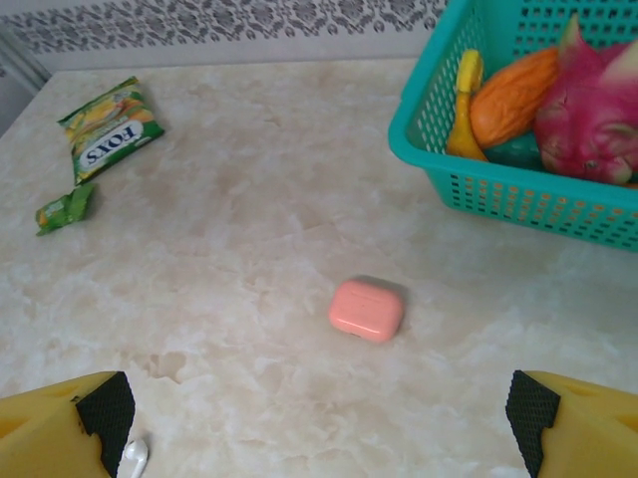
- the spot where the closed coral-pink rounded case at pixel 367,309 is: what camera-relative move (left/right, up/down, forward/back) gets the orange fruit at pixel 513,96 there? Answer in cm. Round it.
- left by 13 centimeters, down by 18 centimeters and back by 2 centimeters
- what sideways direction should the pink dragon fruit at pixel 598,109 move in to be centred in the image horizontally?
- left
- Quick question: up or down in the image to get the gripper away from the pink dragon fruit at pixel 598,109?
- down
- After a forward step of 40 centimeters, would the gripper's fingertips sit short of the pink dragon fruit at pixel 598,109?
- no
